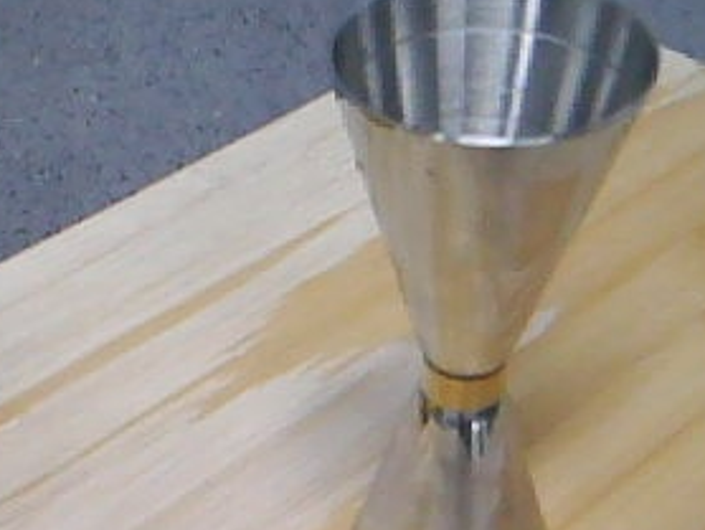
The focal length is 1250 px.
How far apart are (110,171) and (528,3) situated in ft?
0.73

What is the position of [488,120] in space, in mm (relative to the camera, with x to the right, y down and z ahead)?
(21, -22, 199)

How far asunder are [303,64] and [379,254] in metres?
0.13

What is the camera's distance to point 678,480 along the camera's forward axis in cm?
27.2

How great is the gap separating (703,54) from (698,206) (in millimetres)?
115

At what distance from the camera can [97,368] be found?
29.8cm

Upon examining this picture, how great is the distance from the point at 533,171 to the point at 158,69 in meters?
0.29

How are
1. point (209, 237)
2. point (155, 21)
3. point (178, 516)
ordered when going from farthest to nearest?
point (155, 21)
point (209, 237)
point (178, 516)

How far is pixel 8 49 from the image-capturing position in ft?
1.48

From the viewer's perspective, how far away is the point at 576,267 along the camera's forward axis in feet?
1.07

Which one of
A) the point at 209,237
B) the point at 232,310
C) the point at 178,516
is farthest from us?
the point at 209,237

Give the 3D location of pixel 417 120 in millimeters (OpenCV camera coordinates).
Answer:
(10, -22, 197)

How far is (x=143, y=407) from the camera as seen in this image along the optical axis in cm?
28.8

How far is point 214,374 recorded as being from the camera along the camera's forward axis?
0.974ft

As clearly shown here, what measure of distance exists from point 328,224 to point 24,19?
0.19 m

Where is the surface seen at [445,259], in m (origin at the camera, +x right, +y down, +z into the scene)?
(0.014, -0.001, 0.187)

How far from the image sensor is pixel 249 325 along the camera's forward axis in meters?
0.31

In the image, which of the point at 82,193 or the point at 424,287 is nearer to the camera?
the point at 424,287

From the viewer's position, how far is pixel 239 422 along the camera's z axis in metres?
0.28

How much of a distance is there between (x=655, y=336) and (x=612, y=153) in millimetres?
138

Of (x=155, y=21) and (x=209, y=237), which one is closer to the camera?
(x=209, y=237)

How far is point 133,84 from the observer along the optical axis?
17.05 inches

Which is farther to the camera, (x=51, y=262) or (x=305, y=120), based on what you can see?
(x=305, y=120)
